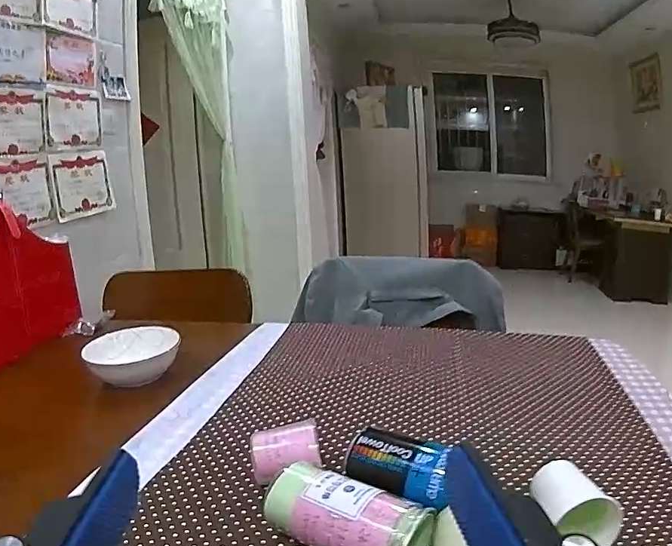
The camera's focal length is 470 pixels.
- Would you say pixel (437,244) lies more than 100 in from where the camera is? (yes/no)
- Yes.
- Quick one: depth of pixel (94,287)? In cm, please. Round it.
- About 132 cm.
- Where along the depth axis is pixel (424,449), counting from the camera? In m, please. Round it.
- About 0.39 m.
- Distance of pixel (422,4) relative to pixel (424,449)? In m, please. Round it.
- About 4.34 m.
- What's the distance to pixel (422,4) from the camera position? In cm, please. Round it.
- About 374 cm.
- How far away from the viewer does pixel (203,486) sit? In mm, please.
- About 429 mm.
